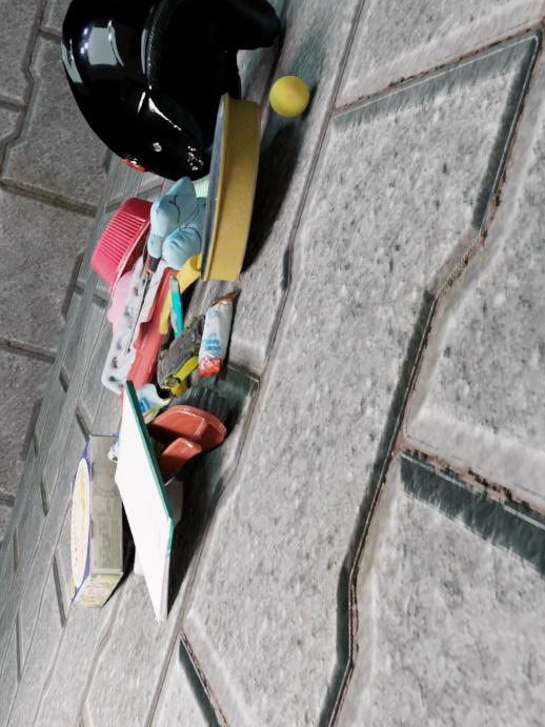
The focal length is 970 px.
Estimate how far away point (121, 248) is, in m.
1.53
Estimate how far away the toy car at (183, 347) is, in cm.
110.0
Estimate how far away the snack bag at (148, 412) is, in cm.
112.9
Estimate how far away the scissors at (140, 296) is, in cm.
127.3
